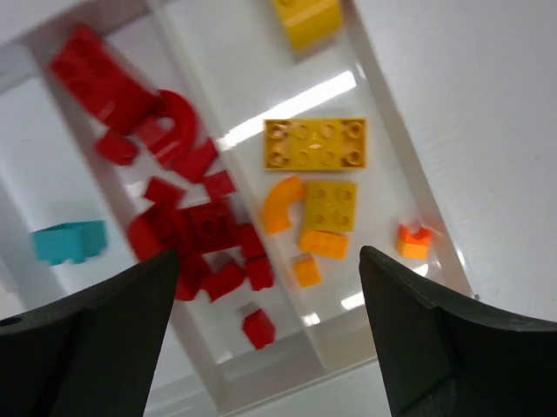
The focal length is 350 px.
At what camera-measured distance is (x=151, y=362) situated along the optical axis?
0.391 ft

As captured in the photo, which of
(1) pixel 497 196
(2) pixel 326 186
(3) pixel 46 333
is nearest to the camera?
(3) pixel 46 333

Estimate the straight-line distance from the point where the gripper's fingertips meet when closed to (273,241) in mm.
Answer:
87

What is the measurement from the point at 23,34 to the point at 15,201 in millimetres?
116

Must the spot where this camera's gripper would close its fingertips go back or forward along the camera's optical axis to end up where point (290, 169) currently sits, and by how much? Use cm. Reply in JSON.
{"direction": "forward", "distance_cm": 6.5}

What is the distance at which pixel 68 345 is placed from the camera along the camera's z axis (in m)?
0.073

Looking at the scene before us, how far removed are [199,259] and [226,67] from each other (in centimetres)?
12.9

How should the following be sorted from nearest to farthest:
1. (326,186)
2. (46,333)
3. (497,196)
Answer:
(46,333) < (326,186) < (497,196)

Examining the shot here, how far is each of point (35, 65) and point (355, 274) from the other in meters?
0.241

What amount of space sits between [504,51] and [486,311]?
21.3cm

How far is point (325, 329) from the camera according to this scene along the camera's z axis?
25.0 cm

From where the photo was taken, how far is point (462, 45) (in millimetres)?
219

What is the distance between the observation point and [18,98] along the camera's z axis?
233mm

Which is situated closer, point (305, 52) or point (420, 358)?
point (420, 358)

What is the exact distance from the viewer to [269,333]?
0.778ft

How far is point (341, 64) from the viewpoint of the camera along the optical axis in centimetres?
22.0

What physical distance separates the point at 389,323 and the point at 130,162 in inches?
7.58

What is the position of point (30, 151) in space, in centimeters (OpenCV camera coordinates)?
(-17.5, -4.2, 23.9)

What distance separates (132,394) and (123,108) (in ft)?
0.499

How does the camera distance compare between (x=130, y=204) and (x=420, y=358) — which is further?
(x=130, y=204)

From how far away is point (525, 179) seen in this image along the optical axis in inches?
9.14

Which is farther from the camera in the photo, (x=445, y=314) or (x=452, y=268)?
(x=452, y=268)

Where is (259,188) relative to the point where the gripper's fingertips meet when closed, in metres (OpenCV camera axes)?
(-0.009, -0.035, 0.086)

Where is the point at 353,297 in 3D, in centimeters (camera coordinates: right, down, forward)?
(5.3, 6.2, 24.6)

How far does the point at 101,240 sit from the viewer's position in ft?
0.784

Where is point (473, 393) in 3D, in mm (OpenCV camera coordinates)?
(37, 35, 65)

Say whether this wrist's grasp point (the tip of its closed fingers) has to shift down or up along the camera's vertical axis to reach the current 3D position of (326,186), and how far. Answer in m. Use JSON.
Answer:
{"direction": "up", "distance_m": 0.034}
